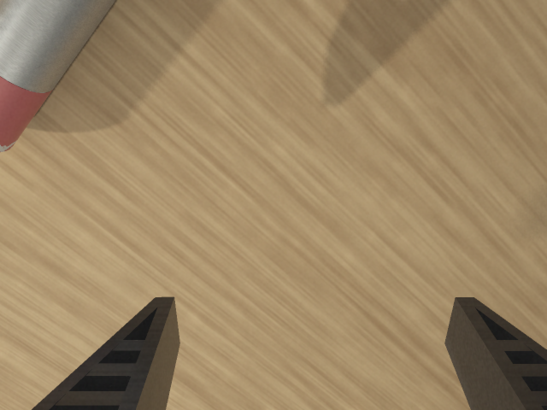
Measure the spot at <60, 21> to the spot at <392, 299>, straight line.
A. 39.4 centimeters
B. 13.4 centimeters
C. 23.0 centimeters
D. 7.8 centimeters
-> B.
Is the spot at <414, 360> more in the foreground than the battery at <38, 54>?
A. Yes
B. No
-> B.
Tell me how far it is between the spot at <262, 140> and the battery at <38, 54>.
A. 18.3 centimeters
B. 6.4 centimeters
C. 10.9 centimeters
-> B.
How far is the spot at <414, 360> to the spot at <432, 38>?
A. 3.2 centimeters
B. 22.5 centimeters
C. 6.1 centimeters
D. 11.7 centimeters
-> D.
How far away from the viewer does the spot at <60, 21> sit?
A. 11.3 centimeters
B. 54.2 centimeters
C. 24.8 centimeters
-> A.
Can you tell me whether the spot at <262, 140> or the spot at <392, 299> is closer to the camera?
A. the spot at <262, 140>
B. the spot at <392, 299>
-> A.
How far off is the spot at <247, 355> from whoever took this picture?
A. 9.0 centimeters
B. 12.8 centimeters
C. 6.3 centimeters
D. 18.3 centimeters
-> D.
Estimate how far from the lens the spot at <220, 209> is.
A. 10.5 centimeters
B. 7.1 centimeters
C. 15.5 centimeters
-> C.
